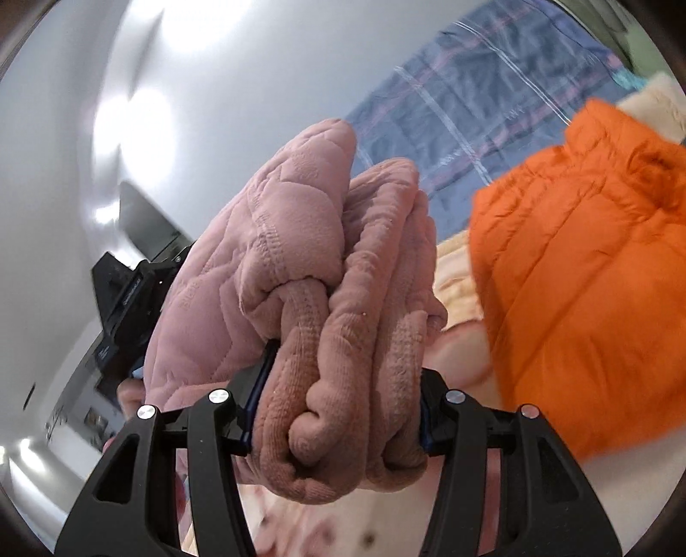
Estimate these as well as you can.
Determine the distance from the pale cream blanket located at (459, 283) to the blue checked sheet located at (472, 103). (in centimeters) 58.1
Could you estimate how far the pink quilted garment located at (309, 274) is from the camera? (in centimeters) 8.8
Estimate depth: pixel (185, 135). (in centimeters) 124.6
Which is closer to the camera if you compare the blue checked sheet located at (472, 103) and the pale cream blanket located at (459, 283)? pale cream blanket
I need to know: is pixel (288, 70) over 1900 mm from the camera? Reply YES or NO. NO.
